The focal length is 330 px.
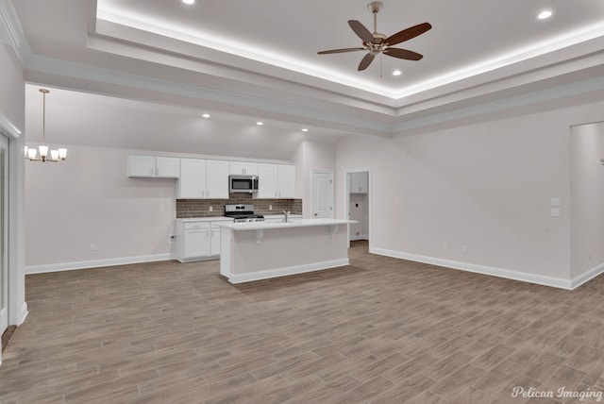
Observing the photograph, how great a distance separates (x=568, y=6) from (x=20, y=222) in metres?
6.12

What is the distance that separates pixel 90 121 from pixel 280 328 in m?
5.04

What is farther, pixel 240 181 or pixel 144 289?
pixel 240 181

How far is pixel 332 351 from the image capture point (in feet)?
9.43

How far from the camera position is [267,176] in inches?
323

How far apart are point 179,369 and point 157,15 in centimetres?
351

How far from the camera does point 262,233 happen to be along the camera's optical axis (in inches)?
208

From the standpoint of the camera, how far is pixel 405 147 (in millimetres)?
7113

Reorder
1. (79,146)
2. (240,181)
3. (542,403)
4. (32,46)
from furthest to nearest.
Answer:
(240,181), (79,146), (32,46), (542,403)

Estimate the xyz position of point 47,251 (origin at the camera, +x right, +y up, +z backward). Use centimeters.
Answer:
(-462, -90, -594)

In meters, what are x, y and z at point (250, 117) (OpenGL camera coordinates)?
(-0.94, 1.54, -5.99)

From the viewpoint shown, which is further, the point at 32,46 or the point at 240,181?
the point at 240,181

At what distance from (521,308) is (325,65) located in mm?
4149

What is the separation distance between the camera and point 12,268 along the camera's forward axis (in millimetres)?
3389

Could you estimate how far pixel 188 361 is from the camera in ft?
8.93

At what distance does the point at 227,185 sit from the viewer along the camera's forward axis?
756 cm

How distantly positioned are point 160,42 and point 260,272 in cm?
349

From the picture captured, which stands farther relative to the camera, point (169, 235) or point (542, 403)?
point (169, 235)

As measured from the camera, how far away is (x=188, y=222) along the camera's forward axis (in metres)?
6.74

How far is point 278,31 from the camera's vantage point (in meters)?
3.88

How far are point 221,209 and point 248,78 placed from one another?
404 centimetres

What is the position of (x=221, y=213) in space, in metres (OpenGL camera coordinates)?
(-1.94, -0.28, -7.86)

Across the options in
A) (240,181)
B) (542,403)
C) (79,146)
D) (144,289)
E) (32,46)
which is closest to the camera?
(542,403)
